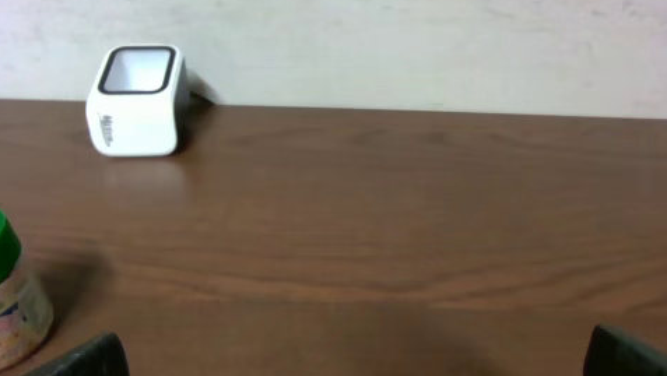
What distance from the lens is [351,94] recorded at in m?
0.575

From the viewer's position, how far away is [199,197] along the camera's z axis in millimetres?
416

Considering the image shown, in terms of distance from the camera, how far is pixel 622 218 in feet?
1.256

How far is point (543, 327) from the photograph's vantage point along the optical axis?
0.920ft

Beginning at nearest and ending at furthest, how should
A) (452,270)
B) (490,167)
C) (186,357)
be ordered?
(186,357) < (452,270) < (490,167)

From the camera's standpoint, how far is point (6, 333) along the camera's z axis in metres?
0.252

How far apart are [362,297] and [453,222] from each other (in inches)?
4.57

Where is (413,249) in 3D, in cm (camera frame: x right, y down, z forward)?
(6.2, 4.8, 34.9)

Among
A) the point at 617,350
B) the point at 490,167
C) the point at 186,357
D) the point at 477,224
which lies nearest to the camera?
the point at 617,350

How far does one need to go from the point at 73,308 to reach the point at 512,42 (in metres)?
0.515

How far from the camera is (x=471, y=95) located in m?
0.569

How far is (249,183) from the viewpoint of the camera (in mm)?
434

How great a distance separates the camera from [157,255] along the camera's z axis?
0.348 meters

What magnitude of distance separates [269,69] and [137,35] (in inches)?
6.28

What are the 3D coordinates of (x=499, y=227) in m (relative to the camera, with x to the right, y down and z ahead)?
(0.139, 0.033, 0.373)

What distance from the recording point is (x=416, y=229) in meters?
0.370

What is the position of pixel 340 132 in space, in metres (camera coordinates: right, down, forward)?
(0.009, -0.064, 0.529)

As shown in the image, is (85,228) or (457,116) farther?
(457,116)

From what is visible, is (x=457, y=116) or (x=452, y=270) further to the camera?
(x=457, y=116)

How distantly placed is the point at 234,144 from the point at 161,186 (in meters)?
0.101

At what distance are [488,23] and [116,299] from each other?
473mm

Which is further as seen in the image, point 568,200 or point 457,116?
point 457,116

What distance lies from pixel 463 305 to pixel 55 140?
1.536ft
